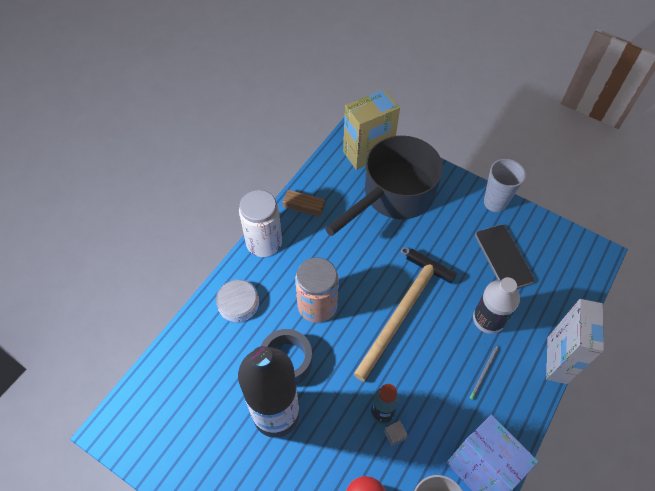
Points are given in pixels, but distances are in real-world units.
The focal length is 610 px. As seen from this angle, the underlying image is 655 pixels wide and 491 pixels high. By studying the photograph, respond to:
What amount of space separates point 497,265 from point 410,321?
23.5 centimetres

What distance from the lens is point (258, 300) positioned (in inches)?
49.35

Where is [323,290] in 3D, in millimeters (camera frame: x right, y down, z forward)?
(-7, 84, 1132)

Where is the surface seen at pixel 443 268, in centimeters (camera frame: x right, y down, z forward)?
(24.6, 4.9, 128.2)

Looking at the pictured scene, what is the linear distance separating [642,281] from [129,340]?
1880 millimetres

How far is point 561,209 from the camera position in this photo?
2.409 m

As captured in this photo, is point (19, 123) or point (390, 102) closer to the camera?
point (390, 102)

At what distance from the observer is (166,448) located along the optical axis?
112.0 cm

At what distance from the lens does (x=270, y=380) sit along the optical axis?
91.0 cm

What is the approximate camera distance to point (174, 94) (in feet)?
8.902

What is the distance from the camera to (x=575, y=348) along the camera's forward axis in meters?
1.047

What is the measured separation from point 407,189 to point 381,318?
0.334 meters

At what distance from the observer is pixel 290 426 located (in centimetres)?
110.5

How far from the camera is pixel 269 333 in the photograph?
1.235m

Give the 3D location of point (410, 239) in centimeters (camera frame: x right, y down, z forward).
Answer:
(18.5, -1.3, 135.0)

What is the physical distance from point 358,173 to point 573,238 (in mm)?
513

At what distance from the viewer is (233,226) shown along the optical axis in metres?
2.361

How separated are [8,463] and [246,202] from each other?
1325 millimetres

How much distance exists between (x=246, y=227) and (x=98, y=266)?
124.8 centimetres
